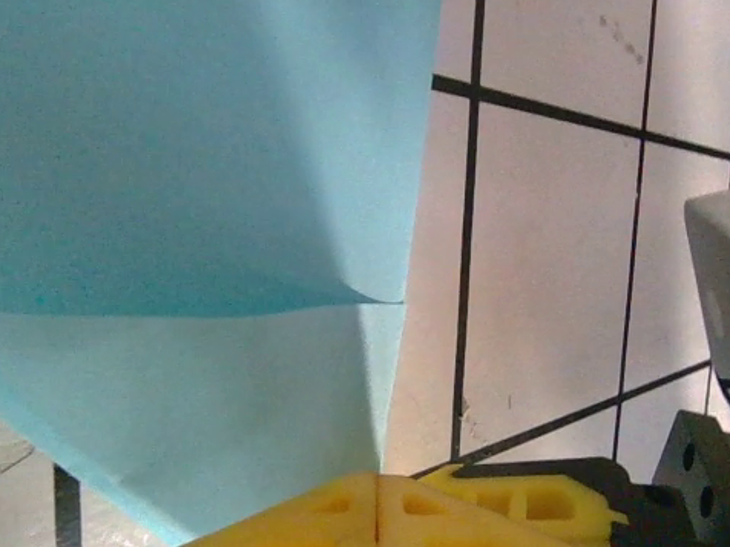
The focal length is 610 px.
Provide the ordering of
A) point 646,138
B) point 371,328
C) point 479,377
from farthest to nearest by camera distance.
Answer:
point 646,138
point 479,377
point 371,328

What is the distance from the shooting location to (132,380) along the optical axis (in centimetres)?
10.3

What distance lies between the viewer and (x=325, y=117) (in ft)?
0.411

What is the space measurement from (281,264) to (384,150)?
37mm

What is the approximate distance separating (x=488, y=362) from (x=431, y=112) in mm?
72

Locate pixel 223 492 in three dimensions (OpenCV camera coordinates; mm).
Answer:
(-28, 43, 117)

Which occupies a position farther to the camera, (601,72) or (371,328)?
(601,72)

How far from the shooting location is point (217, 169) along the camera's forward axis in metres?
0.110

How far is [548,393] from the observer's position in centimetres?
19.6

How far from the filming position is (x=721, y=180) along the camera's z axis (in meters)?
0.282

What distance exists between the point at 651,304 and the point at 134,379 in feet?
0.686

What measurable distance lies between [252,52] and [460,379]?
3.89 inches

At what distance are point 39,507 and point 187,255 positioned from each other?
47 mm

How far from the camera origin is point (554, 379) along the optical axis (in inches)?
7.81

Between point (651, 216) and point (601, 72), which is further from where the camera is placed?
point (651, 216)

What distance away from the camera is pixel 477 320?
16.7cm

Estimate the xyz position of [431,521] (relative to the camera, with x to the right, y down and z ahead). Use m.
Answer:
(0.008, 0.031, 0.074)

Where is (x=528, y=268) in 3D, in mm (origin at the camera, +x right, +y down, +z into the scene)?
(49, -1, 181)

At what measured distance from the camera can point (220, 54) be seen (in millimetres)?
108

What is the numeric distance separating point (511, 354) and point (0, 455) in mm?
133

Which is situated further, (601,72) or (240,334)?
(601,72)

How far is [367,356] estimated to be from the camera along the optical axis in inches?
5.51

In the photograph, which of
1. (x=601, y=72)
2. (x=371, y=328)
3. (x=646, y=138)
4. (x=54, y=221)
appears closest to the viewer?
(x=54, y=221)
